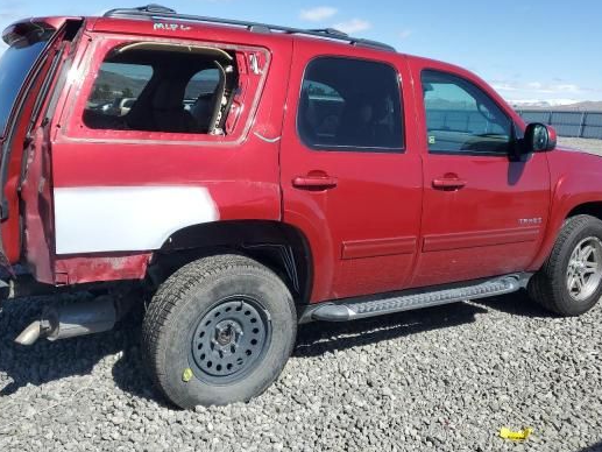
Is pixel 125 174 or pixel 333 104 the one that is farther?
pixel 333 104

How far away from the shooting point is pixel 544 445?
10.5ft

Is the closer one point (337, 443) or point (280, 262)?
point (337, 443)

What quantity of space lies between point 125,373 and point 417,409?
1749 millimetres

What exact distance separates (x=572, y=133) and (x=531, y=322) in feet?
110

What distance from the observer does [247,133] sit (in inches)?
128

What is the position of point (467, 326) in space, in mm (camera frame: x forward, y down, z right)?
(4811, 788, 1302)

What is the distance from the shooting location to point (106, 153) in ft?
9.34

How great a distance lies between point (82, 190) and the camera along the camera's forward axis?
281cm

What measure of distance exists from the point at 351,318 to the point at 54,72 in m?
2.16

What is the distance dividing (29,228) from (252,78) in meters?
1.39

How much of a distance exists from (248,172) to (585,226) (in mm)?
3079

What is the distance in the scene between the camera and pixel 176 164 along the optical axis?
3019mm

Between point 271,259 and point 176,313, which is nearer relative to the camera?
point 176,313

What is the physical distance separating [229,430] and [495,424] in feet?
4.78

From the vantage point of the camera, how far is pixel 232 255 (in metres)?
3.41

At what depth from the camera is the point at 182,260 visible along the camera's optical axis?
342 cm

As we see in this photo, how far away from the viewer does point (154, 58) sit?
407 centimetres

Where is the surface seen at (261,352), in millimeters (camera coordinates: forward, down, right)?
(3491, 725, -228)

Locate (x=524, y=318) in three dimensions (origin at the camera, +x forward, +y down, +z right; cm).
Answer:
(506, 76, 183)

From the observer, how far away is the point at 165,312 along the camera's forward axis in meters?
3.13
